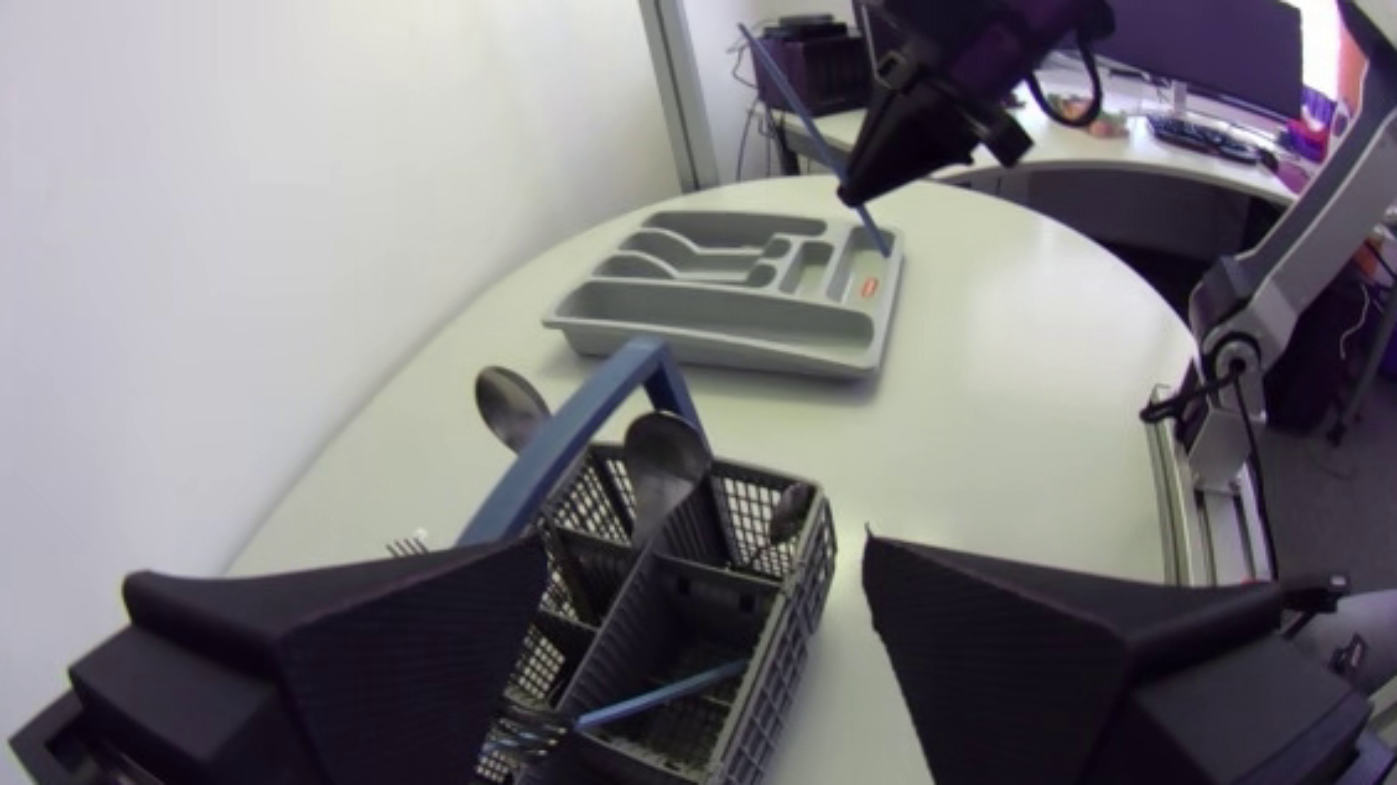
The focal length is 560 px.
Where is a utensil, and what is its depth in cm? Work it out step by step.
Location: (667, 456)
Edge pixels: (625, 450), (682, 502)
Apparent size = √((682 − 625)² + (502 − 450)²) = 77 px
Real size ≈ 3.8 cm
Depth = focal length × real size / apparent size = 560 × 3.8 / 77 = 27.6 cm
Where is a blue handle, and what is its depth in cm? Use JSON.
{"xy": [640, 362], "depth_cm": 23.4}
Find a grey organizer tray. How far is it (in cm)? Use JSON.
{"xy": [779, 283], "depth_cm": 58.0}
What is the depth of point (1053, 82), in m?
1.11
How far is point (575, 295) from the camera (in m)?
0.64
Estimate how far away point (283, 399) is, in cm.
55.8
